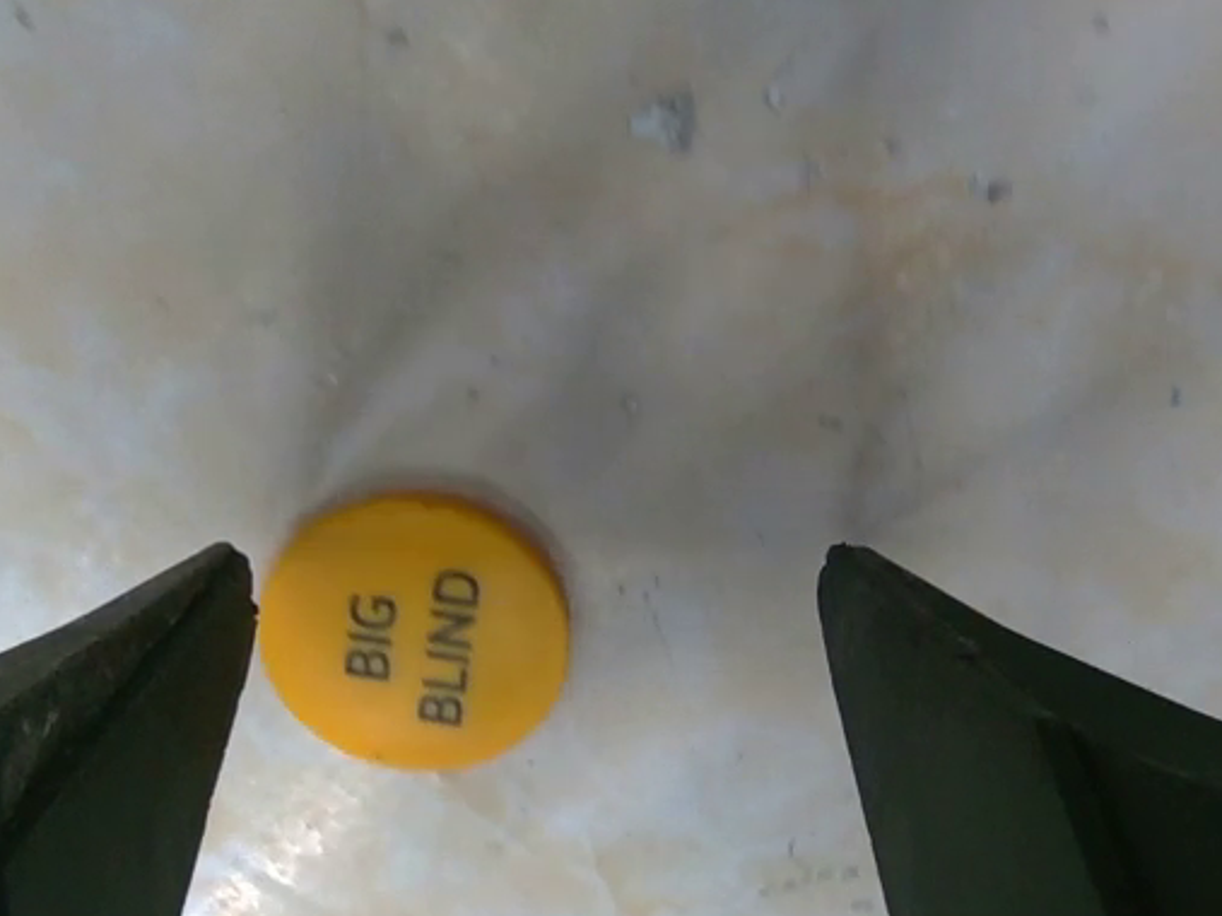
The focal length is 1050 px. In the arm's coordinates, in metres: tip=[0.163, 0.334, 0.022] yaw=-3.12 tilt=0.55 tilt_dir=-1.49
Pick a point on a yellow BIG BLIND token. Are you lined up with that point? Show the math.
Yellow BIG BLIND token: pixel (415, 611)
Spot straight below the gripper: (544, 540)
Gap right in the image ≈ -0.019 m
Gap up in the image ≈ -0.011 m
Image right, in the arm's axes = (cos(yaw), sin(yaw)) = (cos(-3.12), sin(-3.12)) = (-1.000, -0.022)
Image up, in the arm's axes = (-sin(yaw), cos(yaw)) = (0.022, -1.000)
Move = gap right × image right + gap up × image up = -0.019 × (-1.000, -0.022) + (-0.011) × (0.022, -1.000) = (0.019, 0.011) m
Target = tip + move = (0.163, 0.334) + (0.019, 0.011) = (0.182, 0.345) m
Length of the move = √(0.019² + 0.011²) = 0.022 m
Lined up (within 0.02 m)? 0.022 ≥ 0.02, so no
